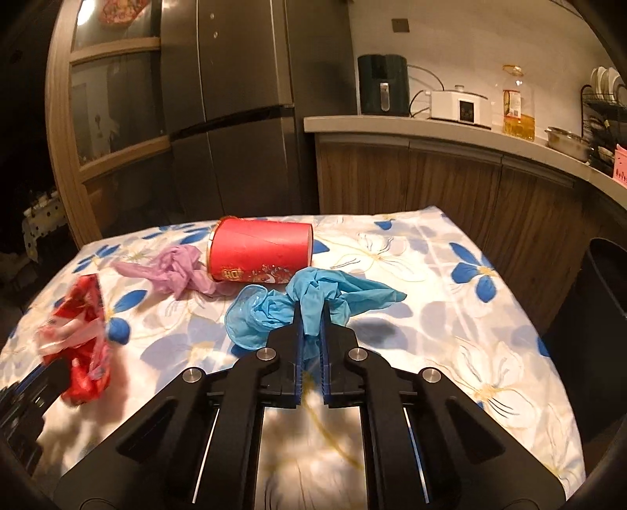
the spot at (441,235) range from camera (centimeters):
29.6
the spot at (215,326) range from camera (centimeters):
17.5
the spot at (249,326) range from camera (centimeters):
13.3
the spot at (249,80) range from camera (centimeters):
59.4
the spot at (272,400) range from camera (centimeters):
6.7
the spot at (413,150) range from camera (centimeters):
61.4
